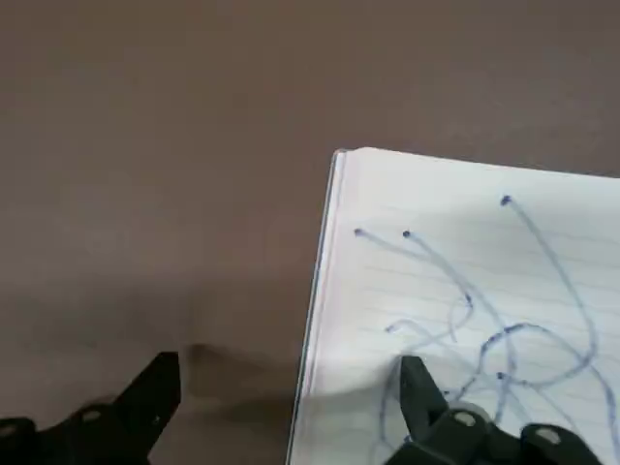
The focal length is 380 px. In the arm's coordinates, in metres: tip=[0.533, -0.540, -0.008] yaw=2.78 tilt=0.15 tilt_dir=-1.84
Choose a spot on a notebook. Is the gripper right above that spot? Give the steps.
Notebook: pixel (477, 268)
Going straight down, the gripper lands at: (291, 359)
Error right in the picture ≈ 0.071 m
Error up in the picture ≈ 0.038 m
Picture right, in the arm's axes = (cos(yaw), sin(yaw)) = (cos(2.78), sin(2.78)) = (-0.935, 0.354)
Picture up, in the arm's axes = (-sin(yaw), cos(yaw)) = (-0.354, -0.935)
Move = error right × picture right + error up × picture up = 0.071 × (-0.935, 0.354) + 0.038 × (-0.354, -0.935) = (-0.080, -0.010) m
New position = tip + move = (0.533, -0.540) + (-0.080, -0.010) = (0.453, -0.550) m
Length of the move = √((-0.080)² + (-0.010)²) = 0.081 m
Lined up (within 0.02 m)? 0.081 ≥ 0.02, so no
